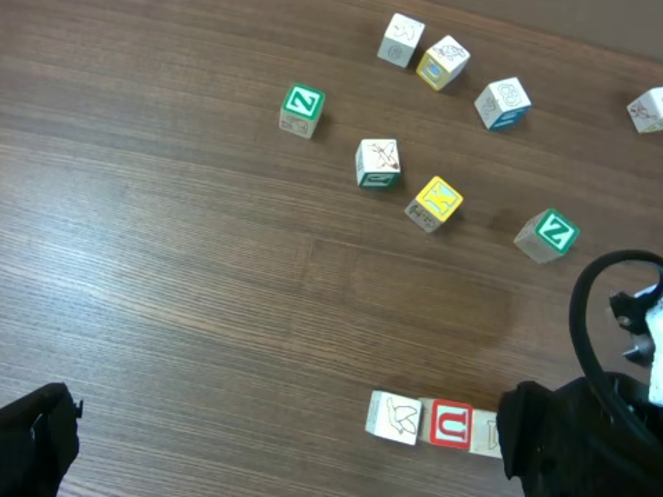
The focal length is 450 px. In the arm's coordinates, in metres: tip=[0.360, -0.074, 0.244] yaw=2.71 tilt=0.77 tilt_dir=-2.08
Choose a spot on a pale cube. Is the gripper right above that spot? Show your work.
Pale cube: at (402, 33)
Spot straight below the gripper: (267, 398)
Gap right in the picture: about 0.115 m
Gap up in the picture: about 0.317 m
Picture right, in the arm's axes = (cos(yaw), sin(yaw)) = (cos(2.71), sin(2.71)) = (-0.908, 0.418)
Picture up, in the arm's axes = (-sin(yaw), cos(yaw)) = (-0.418, -0.908)
Move = gap right * picture right + gap up * picture up = 0.115 * (-0.908, 0.418) + 0.317 * (-0.418, -0.908) = (-0.237, -0.240) m
Goal = tip + move = (0.360, -0.074) + (-0.237, -0.240) = (0.123, -0.314) m
Length of the move = sqrt((-0.237)^2 + (-0.240)^2) = 0.337 m
Lined up (within 0.02 m)? 0.337 >= 0.02, so no
